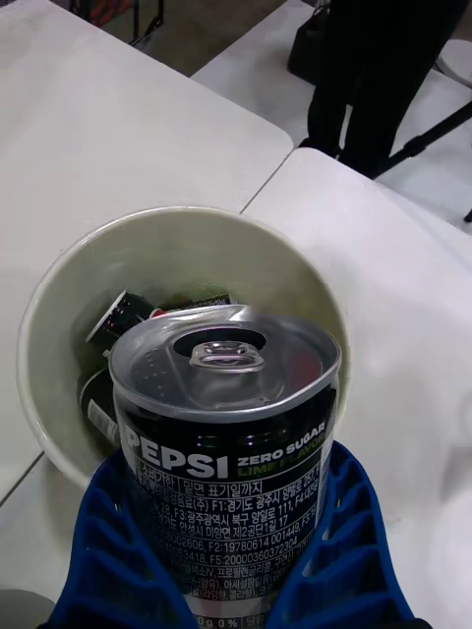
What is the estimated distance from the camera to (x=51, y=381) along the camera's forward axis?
0.255 metres

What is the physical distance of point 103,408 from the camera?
0.980ft

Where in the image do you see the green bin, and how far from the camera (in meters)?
[177,247], 0.311 meters

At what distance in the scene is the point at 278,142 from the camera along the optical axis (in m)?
0.671

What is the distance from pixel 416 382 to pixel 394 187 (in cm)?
161.7

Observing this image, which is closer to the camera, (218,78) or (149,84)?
(149,84)

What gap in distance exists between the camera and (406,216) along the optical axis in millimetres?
643

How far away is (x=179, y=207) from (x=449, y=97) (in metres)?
2.690

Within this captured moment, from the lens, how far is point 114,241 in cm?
27.9

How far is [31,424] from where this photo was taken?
0.674ft

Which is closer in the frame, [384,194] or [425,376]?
[425,376]

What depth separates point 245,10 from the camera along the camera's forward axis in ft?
7.655

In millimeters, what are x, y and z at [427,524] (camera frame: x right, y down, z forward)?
(217, 235, 432)

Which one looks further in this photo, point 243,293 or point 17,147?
point 17,147

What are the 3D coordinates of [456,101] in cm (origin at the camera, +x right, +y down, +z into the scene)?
(132.2, -128.0, 227.7)

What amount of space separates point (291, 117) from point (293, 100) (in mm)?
135

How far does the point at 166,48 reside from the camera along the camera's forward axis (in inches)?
80.78

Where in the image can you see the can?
[226,413]

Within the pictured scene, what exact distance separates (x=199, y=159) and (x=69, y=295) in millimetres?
432
